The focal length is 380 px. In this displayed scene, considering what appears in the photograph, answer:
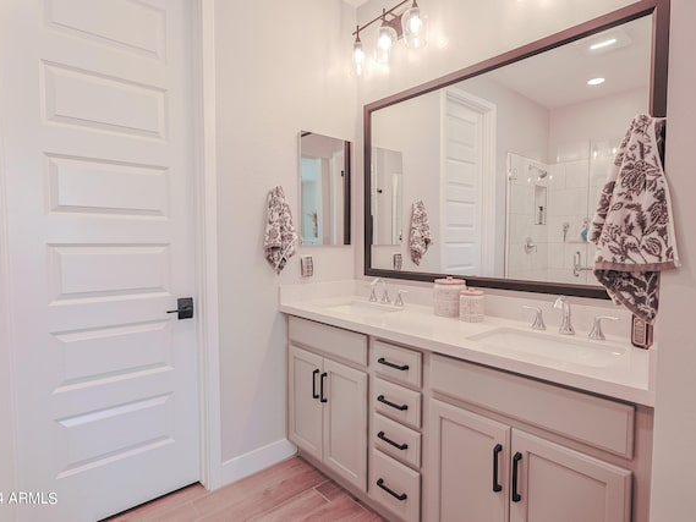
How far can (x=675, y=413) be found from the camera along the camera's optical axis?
0.78 metres

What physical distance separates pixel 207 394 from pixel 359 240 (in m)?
1.25

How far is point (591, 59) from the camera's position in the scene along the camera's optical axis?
1430 millimetres

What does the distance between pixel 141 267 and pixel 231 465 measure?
3.63ft

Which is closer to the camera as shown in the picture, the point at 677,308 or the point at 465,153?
the point at 677,308

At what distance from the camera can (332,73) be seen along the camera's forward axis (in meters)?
2.33

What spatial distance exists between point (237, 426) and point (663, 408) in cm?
184

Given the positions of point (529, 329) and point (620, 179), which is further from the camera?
point (529, 329)

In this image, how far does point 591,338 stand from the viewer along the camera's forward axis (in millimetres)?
1368

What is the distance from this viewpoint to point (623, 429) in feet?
3.09

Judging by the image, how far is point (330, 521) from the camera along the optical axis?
1.69 meters

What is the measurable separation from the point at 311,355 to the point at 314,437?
0.42 m

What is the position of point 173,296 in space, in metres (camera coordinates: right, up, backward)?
(-0.85, -0.17, -1.87)

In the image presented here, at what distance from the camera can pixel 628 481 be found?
0.94m

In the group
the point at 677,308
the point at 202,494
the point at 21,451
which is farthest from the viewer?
the point at 202,494

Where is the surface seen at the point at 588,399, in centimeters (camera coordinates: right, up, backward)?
(65, -37, -100)

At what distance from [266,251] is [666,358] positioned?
68.1 inches

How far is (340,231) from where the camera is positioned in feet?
7.89

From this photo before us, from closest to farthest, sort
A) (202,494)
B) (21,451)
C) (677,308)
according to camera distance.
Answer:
(677,308) → (21,451) → (202,494)

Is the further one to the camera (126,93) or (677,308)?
(126,93)

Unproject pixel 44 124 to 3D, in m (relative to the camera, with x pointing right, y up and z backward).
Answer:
(-1.19, 0.54, -1.53)

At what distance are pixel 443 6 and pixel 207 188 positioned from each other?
4.94ft

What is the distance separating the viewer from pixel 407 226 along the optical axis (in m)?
2.17
